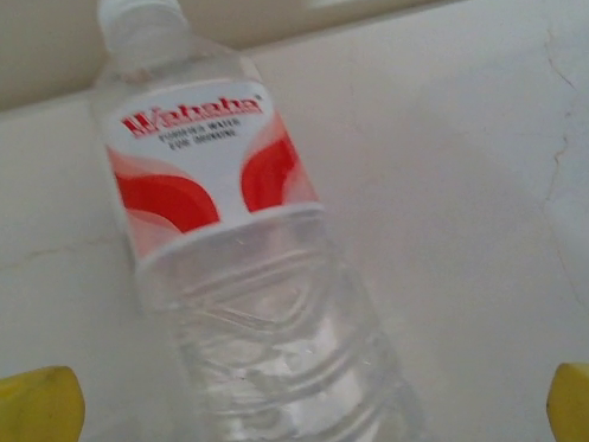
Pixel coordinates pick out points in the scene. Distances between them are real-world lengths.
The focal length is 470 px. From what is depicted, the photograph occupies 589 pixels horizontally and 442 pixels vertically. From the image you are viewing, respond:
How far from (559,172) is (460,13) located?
0.118 metres

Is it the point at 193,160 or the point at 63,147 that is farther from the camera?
the point at 63,147

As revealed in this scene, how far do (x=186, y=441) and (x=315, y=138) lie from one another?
5.39 inches

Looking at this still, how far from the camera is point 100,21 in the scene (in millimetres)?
201

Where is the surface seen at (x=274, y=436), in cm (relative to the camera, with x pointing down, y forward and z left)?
(7.4, 16.0, 0.7)

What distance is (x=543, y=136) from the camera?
0.252 metres

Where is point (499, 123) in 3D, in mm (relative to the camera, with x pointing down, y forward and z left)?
(-53, 249, -112)

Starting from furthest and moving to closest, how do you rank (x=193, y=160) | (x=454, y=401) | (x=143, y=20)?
1. (x=143, y=20)
2. (x=454, y=401)
3. (x=193, y=160)

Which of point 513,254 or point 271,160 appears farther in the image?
point 513,254

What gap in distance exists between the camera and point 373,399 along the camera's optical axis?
0.564 ft

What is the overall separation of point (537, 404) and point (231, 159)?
0.508 feet

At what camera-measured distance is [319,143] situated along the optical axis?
0.218 m

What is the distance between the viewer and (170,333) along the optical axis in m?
0.168

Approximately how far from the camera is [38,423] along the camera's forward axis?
8.3cm

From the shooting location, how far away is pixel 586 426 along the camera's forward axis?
0.266ft

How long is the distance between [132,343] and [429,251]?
0.415 feet

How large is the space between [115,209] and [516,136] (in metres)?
0.205

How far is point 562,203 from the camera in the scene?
0.766ft

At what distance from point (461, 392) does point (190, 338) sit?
0.106 metres

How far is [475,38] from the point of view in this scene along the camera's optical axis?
10.92 inches

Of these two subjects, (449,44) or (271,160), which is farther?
(449,44)

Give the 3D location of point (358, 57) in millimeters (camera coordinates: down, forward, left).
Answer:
(-88, 250, -35)

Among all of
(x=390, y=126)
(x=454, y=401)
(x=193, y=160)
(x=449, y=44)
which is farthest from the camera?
(x=449, y=44)
